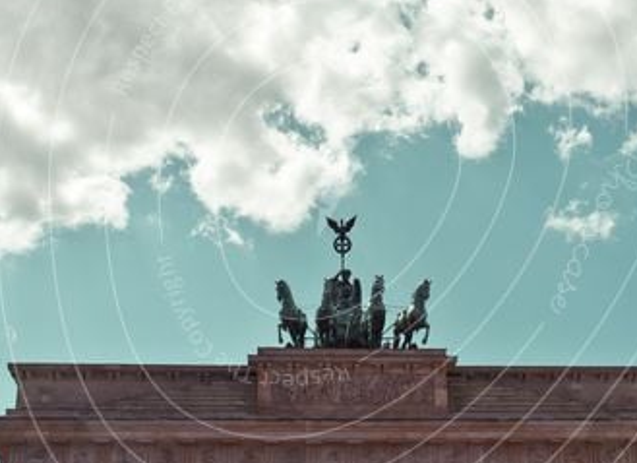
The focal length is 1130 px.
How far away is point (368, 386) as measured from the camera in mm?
50388

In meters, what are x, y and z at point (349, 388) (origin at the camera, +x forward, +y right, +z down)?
(50.40, 1.39, 7.04)

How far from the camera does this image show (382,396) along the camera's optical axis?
50.2 m

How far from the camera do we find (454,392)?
5138 cm

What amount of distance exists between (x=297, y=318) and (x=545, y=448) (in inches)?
498

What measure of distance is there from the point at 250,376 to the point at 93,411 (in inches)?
278

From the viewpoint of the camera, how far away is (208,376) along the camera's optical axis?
169 feet

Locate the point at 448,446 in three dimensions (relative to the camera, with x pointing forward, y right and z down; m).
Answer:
(49.36, 5.68, 9.45)

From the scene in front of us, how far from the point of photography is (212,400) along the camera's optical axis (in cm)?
5075

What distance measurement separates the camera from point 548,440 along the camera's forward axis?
4941cm

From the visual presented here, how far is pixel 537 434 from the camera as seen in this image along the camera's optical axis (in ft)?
162

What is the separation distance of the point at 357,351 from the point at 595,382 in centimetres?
1112

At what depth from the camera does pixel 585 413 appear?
5013cm

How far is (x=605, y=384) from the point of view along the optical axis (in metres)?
51.8

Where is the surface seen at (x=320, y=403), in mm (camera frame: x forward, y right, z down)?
(50202, 96, 7702)
